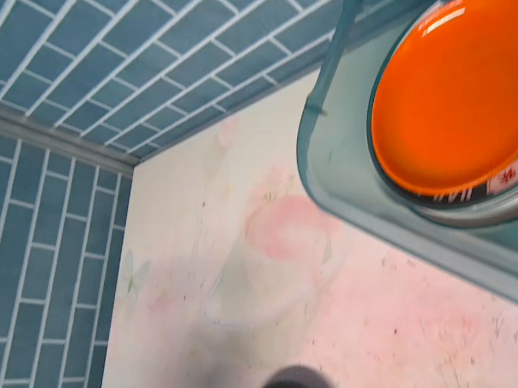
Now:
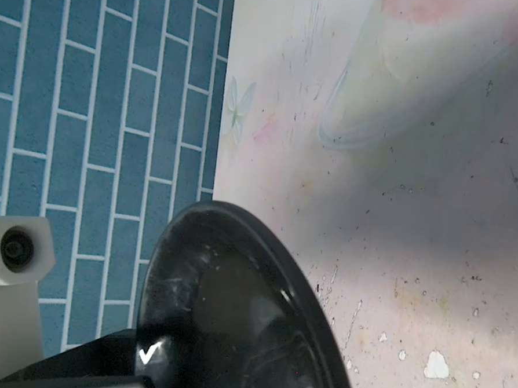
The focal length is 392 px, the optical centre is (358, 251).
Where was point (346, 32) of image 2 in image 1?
[222, 245]
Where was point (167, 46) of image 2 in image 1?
[66, 223]
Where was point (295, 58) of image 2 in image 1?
[185, 251]
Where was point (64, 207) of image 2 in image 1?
out of view
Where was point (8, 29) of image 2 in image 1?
out of view
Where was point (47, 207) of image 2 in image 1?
out of view
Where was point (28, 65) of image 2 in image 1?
out of view
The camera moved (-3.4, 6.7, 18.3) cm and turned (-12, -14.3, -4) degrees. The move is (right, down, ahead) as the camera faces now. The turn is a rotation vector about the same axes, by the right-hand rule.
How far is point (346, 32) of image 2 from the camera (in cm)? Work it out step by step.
Same point in image 1: (222, 245)
Lens distortion: small, but non-square pixels can throw off triangulation
Estimated depth ≈ 38.3 cm
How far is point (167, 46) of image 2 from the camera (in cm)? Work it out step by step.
Same point in image 1: (66, 223)
Lens distortion: small, but non-square pixels can throw off triangulation
Estimated depth ≈ 63.0 cm
